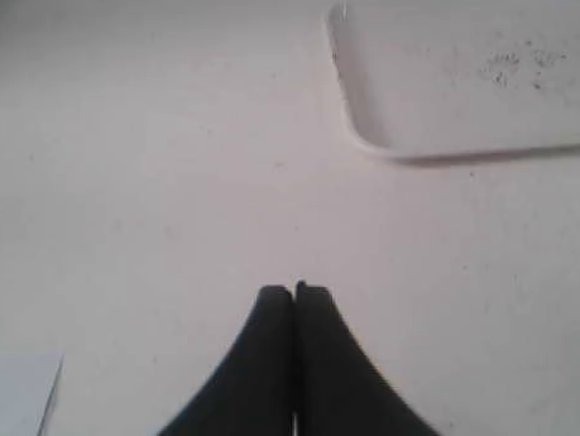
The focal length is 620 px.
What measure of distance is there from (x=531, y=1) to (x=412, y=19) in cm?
9.8

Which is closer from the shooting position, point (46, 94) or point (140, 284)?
point (140, 284)

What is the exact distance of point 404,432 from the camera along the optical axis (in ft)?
0.241

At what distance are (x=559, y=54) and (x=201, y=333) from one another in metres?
0.322

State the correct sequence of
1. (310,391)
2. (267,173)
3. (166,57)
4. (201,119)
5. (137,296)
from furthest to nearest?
1. (166,57)
2. (201,119)
3. (267,173)
4. (137,296)
5. (310,391)

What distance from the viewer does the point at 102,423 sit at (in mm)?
259

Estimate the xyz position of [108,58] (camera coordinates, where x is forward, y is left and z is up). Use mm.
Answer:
(473, 141, 123)

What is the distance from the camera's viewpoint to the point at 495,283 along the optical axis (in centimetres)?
29.9

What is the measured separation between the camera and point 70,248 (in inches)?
12.96

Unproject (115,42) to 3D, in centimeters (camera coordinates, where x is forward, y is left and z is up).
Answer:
(49.0, 14.0, 14.1)

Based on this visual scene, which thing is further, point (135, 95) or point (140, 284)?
point (135, 95)

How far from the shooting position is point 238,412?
0.077 metres

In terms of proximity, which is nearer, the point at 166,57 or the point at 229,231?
the point at 229,231

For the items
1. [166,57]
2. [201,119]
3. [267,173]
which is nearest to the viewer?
[267,173]

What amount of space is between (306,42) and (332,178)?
16.3 centimetres

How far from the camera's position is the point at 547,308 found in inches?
11.32

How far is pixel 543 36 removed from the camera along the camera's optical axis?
456mm

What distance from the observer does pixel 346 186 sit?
0.353 m

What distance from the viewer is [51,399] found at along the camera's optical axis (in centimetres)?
26.8

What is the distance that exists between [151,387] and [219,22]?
333 millimetres

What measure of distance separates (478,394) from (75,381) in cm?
16.8

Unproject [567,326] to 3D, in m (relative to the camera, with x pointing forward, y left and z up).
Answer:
(0.281, -0.122, -0.047)
